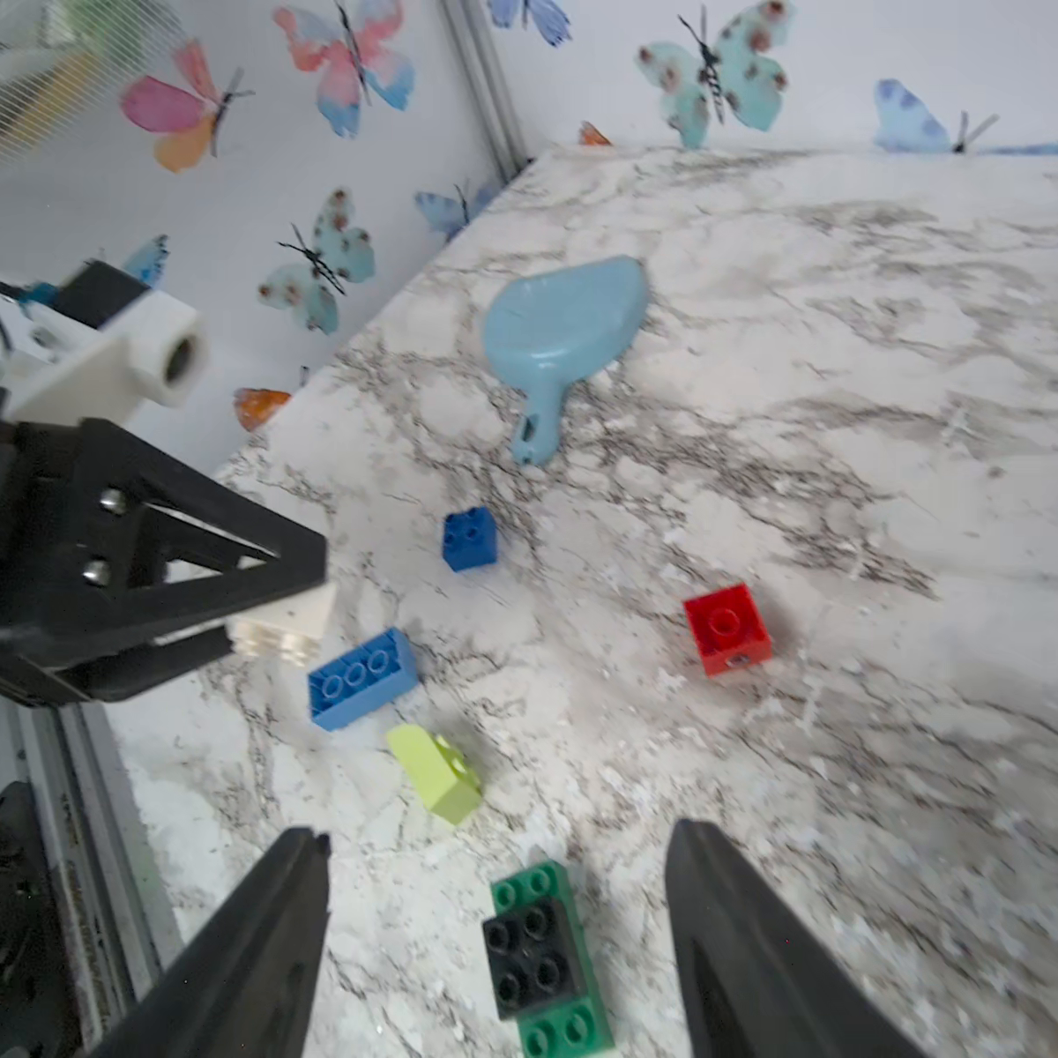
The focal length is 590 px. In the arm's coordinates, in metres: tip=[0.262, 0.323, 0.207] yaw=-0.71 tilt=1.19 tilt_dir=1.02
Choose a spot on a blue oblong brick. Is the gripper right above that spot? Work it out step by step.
Blue oblong brick: pixel (361, 677)
Going straight down, the gripper lands at: (667, 984)
Error right in the image ≈ -0.149 m
Error up in the image ≈ 0.140 m
Image right, in the arm's axes = (cos(yaw), sin(yaw)) = (cos(-0.71), sin(-0.71)) = (0.758, -0.652)
Image up, in the arm's axes = (-sin(yaw), cos(yaw)) = (0.652, 0.758)
Move = error right × image right + error up × image up = -0.149 × (0.758, -0.652) + 0.140 × (0.652, 0.758) = (-0.022, 0.203) m
Target = tip + move = (0.262, 0.323) + (-0.022, 0.203) = (0.240, 0.526) m
Length of the move = √((-0.022)² + 0.203²) = 0.204 m
Lined up (within 0.02 m)? 0.204 ≥ 0.02, so no
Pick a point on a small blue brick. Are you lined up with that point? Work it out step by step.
Small blue brick: pixel (470, 539)
Going straight down, the gripper lands at: (667, 984)
Error right in the image ≈ -0.080 m
Error up in the image ≈ 0.217 m
Image right, in the arm's axes = (cos(yaw), sin(yaw)) = (cos(-0.71), sin(-0.71)) = (0.758, -0.652)
Image up, in the arm's axes = (-sin(yaw), cos(yaw)) = (0.652, 0.758)
Move = error right × image right + error up × image up = -0.080 × (0.758, -0.652) + 0.217 × (0.652, 0.758) = (0.081, 0.217) m
Target = tip + move = (0.262, 0.323) + (0.081, 0.217) = (0.343, 0.540) m
Length of the move = √(0.081² + 0.217²) = 0.232 m
Lined up (within 0.02 m)? 0.232 ≥ 0.02, so no
